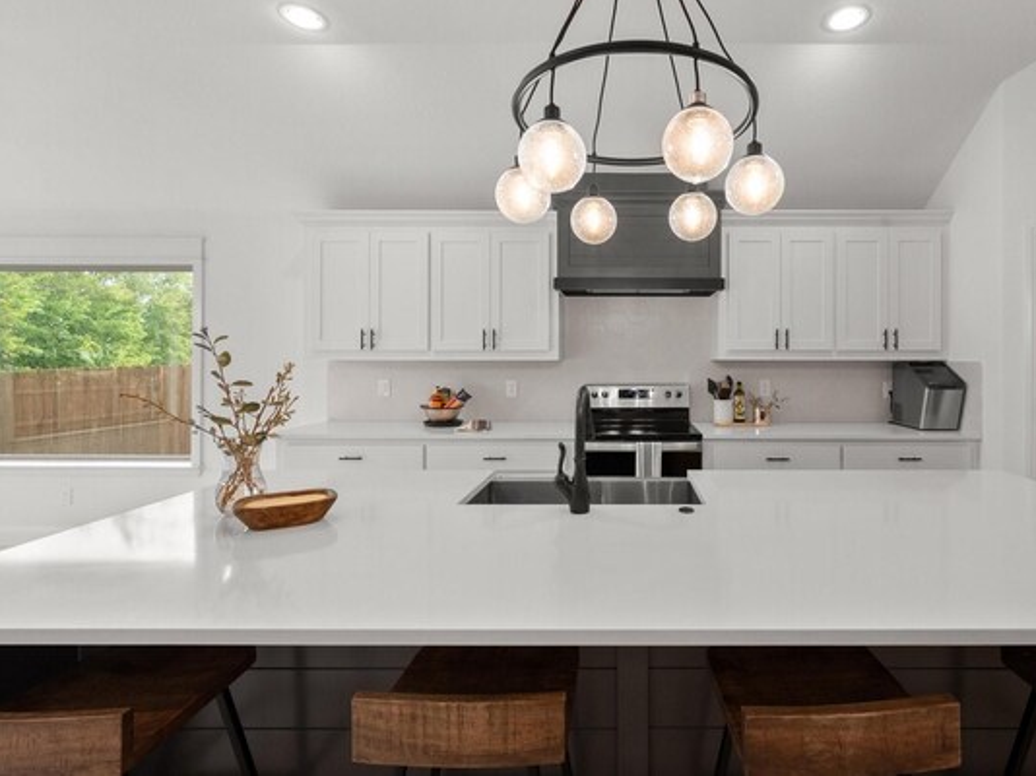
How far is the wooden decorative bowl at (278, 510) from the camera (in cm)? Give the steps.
Edges: (232, 511), (336, 501)
True size ≈ 27.2 cm
Apparent size = √((336 - 232)² + (511 - 501)²) = 104 px
Focal length ≈ 590 px
Depth = focal length · true size / apparent size = 590 · 27.2 / 104 = 154.3 cm
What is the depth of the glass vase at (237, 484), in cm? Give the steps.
Edges: (225, 452), (225, 514)
True size ≈ 16.9 cm
Apparent size = 514 - 452 = 62 px
Depth = focal length · true size / apparent size = 590 · 16.9 / 62 = 160.8 cm
